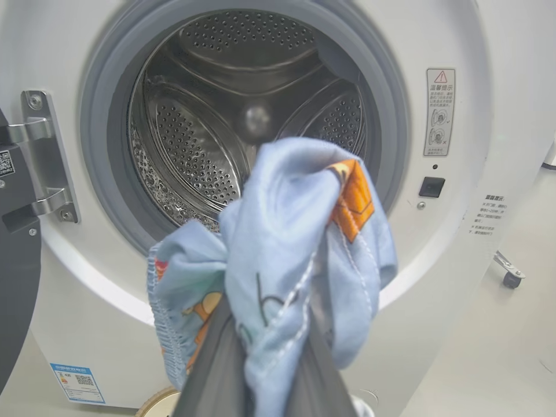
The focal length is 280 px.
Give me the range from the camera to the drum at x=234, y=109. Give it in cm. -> ~32.0 cm
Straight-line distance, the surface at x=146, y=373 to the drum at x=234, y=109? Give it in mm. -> ~407 mm
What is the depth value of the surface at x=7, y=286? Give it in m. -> ~0.227 m
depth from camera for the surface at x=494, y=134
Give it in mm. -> ~259 mm
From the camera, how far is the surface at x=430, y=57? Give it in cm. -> ~24.3 cm
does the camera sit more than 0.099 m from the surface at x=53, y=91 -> Yes
